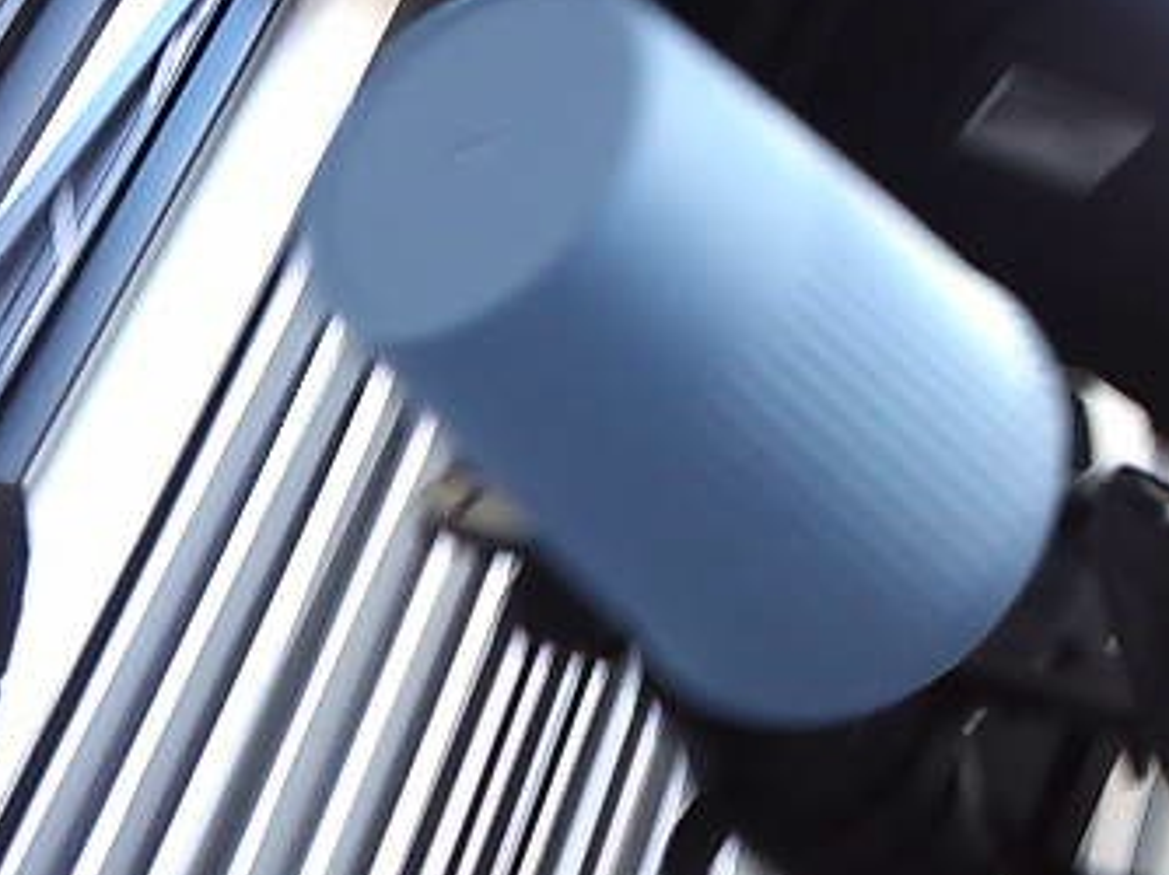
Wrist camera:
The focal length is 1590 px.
- Give me a length estimate for the pale blue ribbed cup at (x=775, y=428). In meters, please.
- 0.113 metres
- Not the length, the width: how wide is the pale blue ribbed cup at (x=775, y=428) in meters?
- 0.063 metres
- Depth to the pale blue ribbed cup at (x=775, y=428), please. In meters, please.
- 0.195 metres
